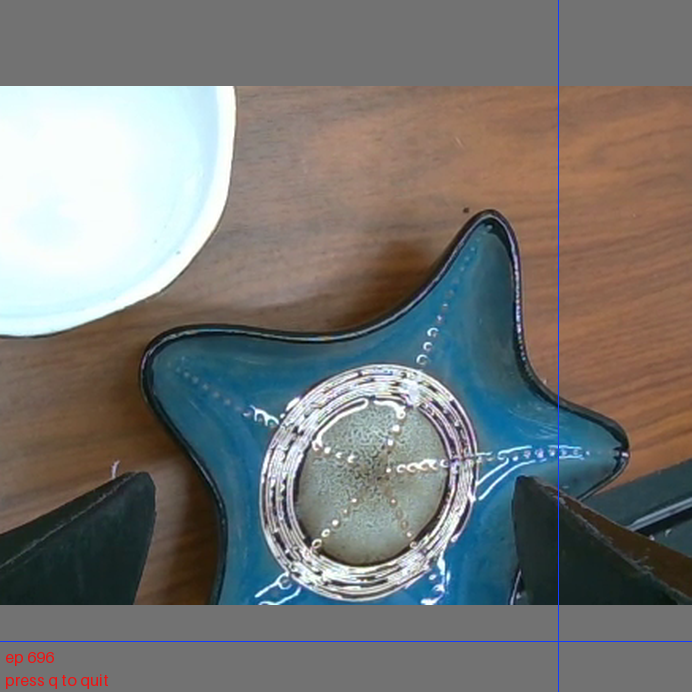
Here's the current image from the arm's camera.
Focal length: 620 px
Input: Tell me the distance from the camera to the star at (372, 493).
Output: 265 mm.
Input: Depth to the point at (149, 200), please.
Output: 224 mm.
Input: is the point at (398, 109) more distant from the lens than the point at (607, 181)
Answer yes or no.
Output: No.
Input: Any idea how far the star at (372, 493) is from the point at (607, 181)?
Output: 195 mm.
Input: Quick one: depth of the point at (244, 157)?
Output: 241 mm.
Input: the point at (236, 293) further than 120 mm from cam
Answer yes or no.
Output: Yes.
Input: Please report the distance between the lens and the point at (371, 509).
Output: 265 mm.
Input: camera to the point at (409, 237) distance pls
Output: 271 mm.
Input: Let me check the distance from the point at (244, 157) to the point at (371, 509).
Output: 153 mm.
